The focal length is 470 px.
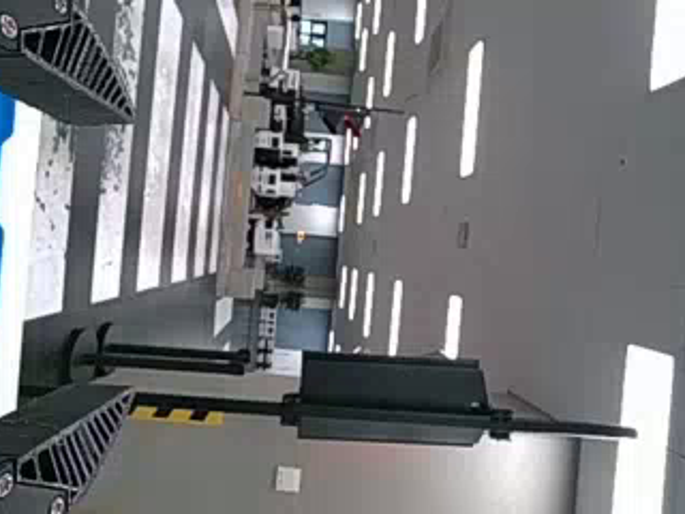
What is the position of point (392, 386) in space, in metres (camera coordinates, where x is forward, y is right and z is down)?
(1.786, 0.187, 0.493)

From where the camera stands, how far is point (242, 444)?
2.36 meters

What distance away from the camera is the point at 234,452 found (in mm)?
2342

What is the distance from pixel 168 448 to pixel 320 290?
8.06 m

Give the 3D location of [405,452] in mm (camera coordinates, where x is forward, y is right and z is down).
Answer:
(2431, 321, 1015)

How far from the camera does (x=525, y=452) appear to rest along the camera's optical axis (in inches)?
100.02

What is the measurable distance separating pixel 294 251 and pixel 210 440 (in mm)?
7942

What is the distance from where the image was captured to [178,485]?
7.497 feet

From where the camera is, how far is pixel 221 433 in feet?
7.72

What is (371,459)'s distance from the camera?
2416mm

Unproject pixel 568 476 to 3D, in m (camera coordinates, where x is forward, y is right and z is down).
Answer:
(2.578, 1.200, 1.176)

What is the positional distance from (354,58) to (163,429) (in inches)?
354.61

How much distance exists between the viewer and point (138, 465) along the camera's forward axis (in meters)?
2.27

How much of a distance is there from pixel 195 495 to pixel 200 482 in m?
0.07

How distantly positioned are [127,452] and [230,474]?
0.54m

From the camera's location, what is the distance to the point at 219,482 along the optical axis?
2.31 metres

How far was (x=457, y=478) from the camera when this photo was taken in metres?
2.46
